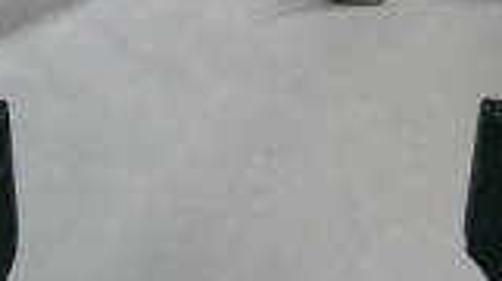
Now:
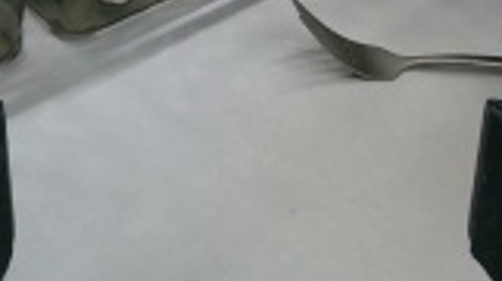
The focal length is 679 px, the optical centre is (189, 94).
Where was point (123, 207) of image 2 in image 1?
[84, 156]
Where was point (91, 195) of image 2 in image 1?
[50, 144]
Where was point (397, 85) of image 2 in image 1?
[384, 10]
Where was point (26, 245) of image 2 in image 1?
out of view
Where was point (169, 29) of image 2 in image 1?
out of view
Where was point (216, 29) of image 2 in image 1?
out of view
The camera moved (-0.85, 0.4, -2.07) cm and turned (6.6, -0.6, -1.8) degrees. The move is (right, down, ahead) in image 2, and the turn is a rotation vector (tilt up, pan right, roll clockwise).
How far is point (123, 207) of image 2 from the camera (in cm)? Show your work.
In image 1: (84, 156)
Lens distortion: small
Corrected for the turn = (84, 156) rotated by (-6.6, 0.6, 1.8) degrees = (86, 233)
Disparity in x = 86 - 123 = -37 px
Pixels from centre = 86 - 189 = -103 px
Depth = (focal length * move right - pixels from centre * move ahead) / disparity = (679 * (-0.85) - (-103) * (-2.07)) / (-37) = (-577.15 - 213.21) / (-37) = -790.36 / (-37) = 21.4 cm
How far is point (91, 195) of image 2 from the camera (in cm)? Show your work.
In image 1: (50, 144)
Lens distortion: small
Corrected for the turn = (50, 144) rotated by (-6.6, 0.6, 1.8) degrees = (53, 219)
Disparity in x = 53 - 91 = -38 px
Pixels from centre = 53 - 189 = -136 px
Depth = (focal length * move right - pixels from centre * move ahead) / disparity = (679 * (-0.85) - (-136) * (-2.07)) / (-38) = (-577.15 - 281.52) / (-38) = -858.67 / (-38) = 22.6 cm
